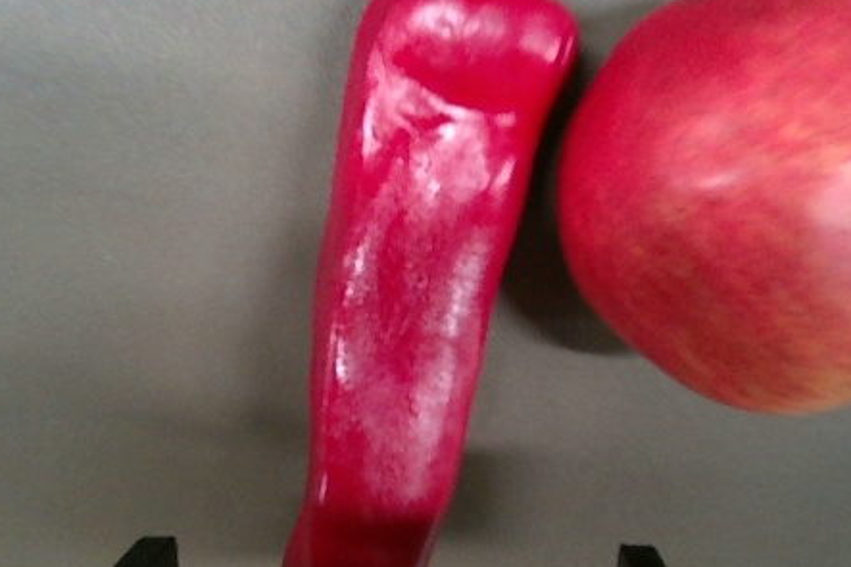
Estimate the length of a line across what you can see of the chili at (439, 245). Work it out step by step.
Physical size ~ 3.3 cm
Edges: (329, 215), (505, 264)
Size in pixels = sqrt((505 - 329)**2 + (264 - 215)**2) = 183 px
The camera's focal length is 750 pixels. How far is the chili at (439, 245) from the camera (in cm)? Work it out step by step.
Distance from the camera = focal length * physical size / size in pixels = 750 * 3.3 / 183 = 13.5 cm
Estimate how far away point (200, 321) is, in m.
0.168
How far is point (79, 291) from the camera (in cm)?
16.3
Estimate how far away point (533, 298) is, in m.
0.172
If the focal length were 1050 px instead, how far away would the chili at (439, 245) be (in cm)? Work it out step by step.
Distance from the camera = focal length * physical size / size in pixels = 1050 * 3.3 / 183 = 18.9 cm
